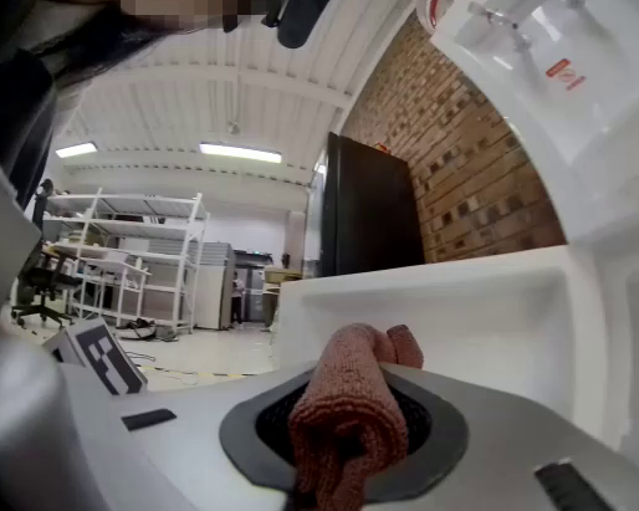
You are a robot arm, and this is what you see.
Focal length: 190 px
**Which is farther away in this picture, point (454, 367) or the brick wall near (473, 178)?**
The brick wall near (473, 178).

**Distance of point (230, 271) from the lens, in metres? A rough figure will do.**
Roughly 3.79 m.

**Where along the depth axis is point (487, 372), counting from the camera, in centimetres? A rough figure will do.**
Roughly 11 cm.

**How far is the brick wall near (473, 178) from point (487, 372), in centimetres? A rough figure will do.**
Roughly 64 cm.

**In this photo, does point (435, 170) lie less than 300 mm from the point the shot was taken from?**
No.

